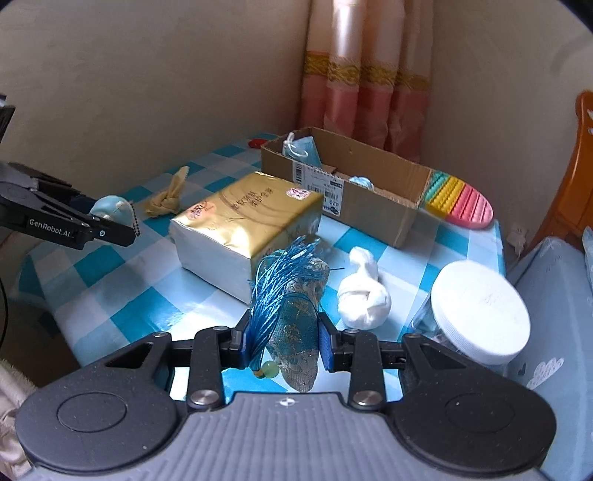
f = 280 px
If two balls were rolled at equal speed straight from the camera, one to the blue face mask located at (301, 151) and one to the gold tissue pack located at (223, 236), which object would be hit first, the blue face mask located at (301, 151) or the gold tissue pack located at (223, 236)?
the gold tissue pack
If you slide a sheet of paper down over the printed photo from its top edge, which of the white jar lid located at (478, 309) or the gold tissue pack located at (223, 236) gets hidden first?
the gold tissue pack
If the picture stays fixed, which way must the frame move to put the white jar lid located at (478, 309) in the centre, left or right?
right
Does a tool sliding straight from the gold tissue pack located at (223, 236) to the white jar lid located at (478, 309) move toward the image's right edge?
yes
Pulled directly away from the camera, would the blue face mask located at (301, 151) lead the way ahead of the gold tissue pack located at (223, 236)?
yes
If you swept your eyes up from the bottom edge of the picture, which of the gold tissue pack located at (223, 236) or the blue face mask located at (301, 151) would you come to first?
the gold tissue pack
